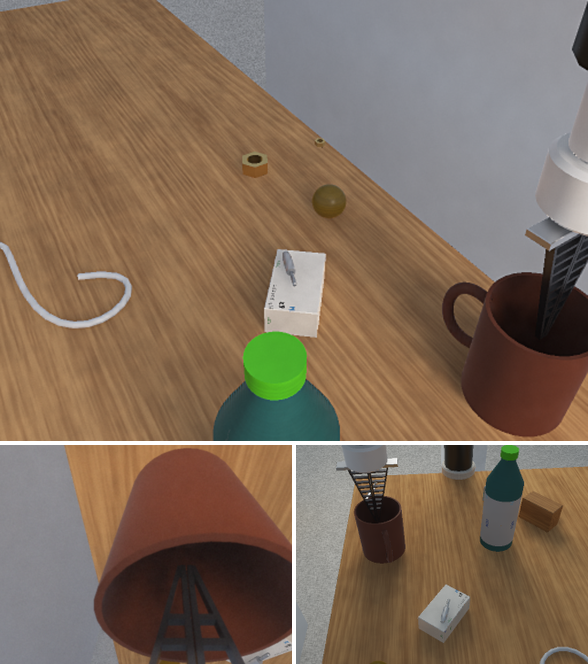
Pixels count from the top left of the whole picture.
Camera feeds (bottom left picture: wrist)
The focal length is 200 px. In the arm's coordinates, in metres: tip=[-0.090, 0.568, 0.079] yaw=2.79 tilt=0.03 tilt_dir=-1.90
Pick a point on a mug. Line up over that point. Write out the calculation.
Mug: at (228, 570)
Where the gripper would land: (179, 506)
Offset right in the image ≈ 0.034 m
Offset up in the image ≈ -0.029 m
Image right, in the arm's axes = (cos(yaw), sin(yaw)) = (cos(2.79), sin(2.79)) = (-0.939, 0.344)
Image up, in the arm's axes = (-sin(yaw), cos(yaw)) = (-0.344, -0.939)
Move = offset right * image right + offset up * image up = 0.034 * (-0.939, 0.344) + (-0.029) * (-0.344, -0.939) = (-0.022, 0.039) m
New position = tip + move = (-0.090, 0.568) + (-0.022, 0.039) = (-0.112, 0.607) m
Length of the move = sqrt((-0.022)^2 + 0.039^2) = 0.045 m
Lined up to begin with (within 0.02 m)? 0.045 >= 0.02, so no
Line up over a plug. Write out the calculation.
Plug: at (256, 661)
Where the gripper would land: (179, 506)
Offset right in the image ≈ 0.101 m
Offset up in the image ≈ -0.195 m
Image right, in the arm's axes = (cos(yaw), sin(yaw)) = (cos(2.79), sin(2.79)) = (-0.939, 0.344)
Image up, in the arm's axes = (-sin(yaw), cos(yaw)) = (-0.344, -0.939)
Move = offset right * image right + offset up * image up = 0.101 * (-0.939, 0.344) + (-0.195) * (-0.344, -0.939) = (-0.028, 0.218) m
New position = tip + move = (-0.090, 0.568) + (-0.028, 0.218) = (-0.118, 0.786) m
Length of the move = sqrt((-0.028)^2 + 0.218^2) = 0.220 m
Lined up to begin with (within 0.02 m)? 0.220 >= 0.02, so no
